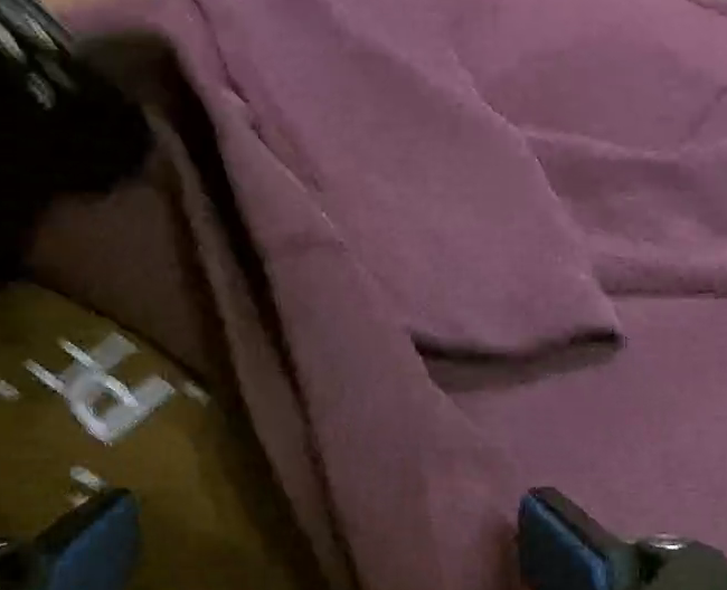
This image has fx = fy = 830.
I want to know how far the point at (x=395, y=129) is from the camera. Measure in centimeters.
29.6 cm.
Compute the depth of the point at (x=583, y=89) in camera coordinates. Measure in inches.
13.6 in.
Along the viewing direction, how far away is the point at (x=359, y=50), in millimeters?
329 mm.
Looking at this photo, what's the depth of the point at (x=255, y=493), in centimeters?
19.2 cm.
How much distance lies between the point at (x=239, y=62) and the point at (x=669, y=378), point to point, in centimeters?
20.3 cm.
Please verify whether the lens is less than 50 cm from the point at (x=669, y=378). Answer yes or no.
Yes.
